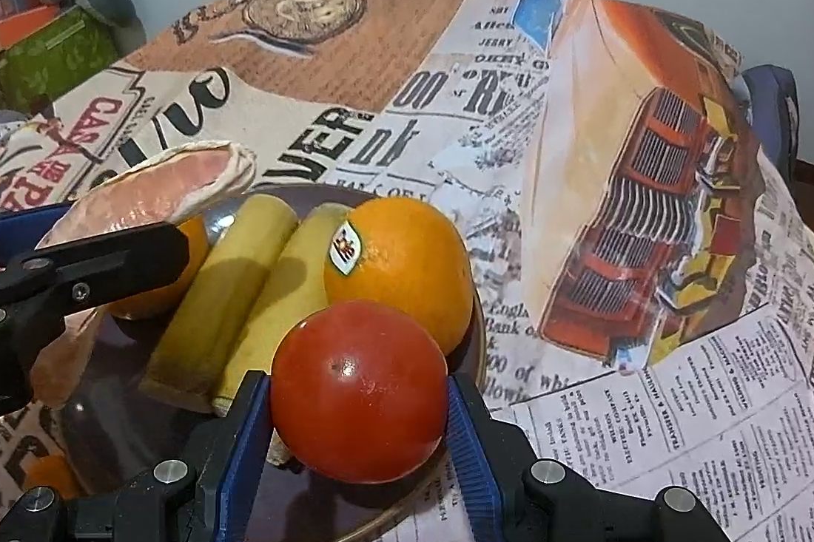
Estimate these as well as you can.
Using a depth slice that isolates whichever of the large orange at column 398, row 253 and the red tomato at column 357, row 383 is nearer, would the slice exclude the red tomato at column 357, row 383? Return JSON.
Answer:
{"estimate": "no"}
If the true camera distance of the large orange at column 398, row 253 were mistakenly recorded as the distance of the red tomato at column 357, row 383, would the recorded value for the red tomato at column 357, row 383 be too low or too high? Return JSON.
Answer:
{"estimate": "too high"}
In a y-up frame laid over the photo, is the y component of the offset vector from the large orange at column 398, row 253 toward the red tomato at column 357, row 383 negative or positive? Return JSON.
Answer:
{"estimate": "negative"}
